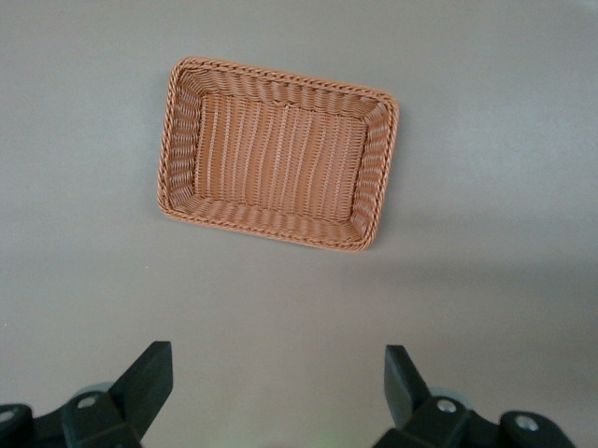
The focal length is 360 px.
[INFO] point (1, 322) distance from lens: 66.9 cm
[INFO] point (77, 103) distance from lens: 60.3 cm
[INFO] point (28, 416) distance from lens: 9.8 cm
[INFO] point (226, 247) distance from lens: 63.4 cm
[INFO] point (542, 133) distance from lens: 58.7 cm
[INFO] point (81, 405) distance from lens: 10.2 cm
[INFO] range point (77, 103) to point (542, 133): 77.3 cm
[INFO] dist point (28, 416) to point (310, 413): 65.7 cm
